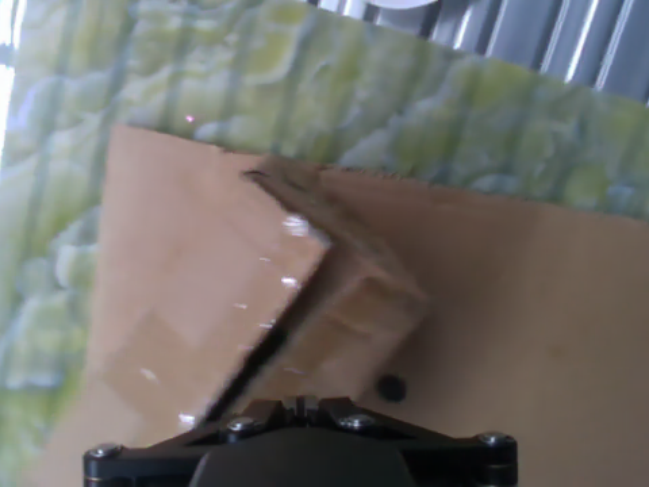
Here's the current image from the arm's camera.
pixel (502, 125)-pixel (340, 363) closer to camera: pixel (340, 363)
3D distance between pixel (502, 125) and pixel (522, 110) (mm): 16
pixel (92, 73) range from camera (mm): 422
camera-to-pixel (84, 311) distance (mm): 453
